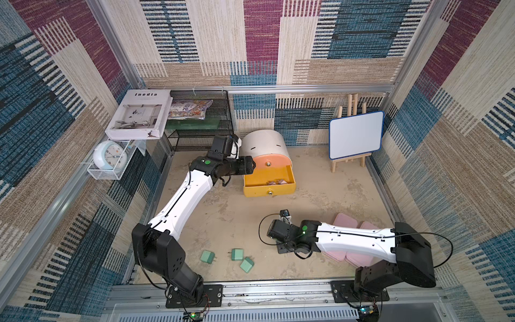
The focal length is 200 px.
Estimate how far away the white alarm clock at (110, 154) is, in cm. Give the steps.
True size ≈ 9.7 cm
Opposite edges: (110, 140), (110, 169)
Size in pixels = 169 − 140 = 29 px
Depth = focal length × true size / size in pixels = 200 × 9.7 / 29 = 66.9 cm
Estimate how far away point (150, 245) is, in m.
0.477
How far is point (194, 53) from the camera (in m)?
0.842
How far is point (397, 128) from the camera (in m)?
0.976
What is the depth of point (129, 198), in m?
0.884
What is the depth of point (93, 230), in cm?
69.7
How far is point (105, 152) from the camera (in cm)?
63.4
